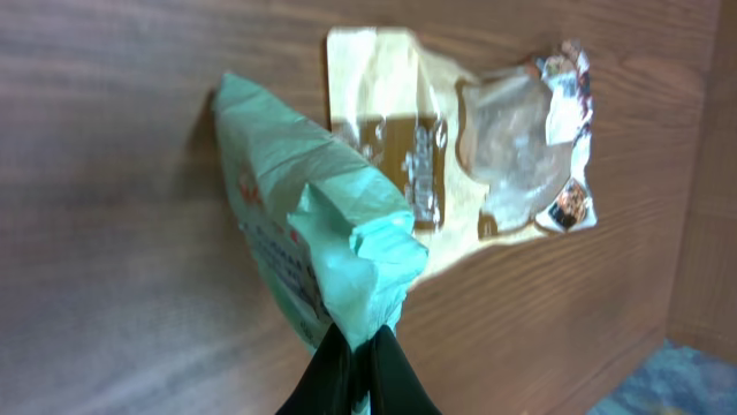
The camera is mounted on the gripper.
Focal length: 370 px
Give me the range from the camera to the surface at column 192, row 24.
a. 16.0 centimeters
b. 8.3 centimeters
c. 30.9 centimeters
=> a. 16.0 centimeters
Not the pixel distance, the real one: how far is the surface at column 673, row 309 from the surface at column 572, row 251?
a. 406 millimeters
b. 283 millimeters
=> a. 406 millimeters
